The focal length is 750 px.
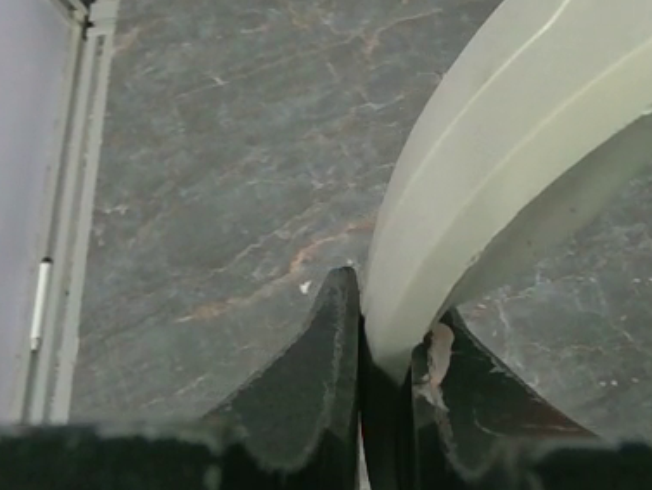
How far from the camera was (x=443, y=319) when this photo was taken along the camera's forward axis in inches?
4.43

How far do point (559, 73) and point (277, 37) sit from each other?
603 millimetres

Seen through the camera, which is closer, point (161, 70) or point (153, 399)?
point (153, 399)

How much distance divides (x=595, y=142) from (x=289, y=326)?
19.32 inches

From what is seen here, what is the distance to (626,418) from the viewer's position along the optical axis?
47.8 centimetres

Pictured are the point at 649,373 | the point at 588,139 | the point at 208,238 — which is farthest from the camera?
the point at 208,238

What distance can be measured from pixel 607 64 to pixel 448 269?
3.2 centimetres

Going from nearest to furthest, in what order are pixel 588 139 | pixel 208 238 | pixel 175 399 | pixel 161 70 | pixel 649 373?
1. pixel 588 139
2. pixel 649 373
3. pixel 175 399
4. pixel 208 238
5. pixel 161 70

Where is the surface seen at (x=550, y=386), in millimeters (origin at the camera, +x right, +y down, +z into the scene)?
(152, 95, 497)

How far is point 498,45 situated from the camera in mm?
97

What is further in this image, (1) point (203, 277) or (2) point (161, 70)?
(2) point (161, 70)

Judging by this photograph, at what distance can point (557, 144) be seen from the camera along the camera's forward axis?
0.082 m

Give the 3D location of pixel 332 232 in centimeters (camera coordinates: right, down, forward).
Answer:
(0.7, -1.0, 57.9)

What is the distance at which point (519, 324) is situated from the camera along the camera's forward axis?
51.7 cm

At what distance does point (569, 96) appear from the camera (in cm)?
8.0

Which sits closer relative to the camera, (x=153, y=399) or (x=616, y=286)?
(x=616, y=286)

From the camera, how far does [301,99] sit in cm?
62.9

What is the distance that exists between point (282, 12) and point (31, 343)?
352 mm

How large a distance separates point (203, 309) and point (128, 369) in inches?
2.76

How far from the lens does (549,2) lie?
3.61 inches

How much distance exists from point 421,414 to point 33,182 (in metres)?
0.677

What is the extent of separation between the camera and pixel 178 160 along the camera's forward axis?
0.639m

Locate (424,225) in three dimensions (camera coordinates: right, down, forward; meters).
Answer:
(0.013, -0.003, 0.097)
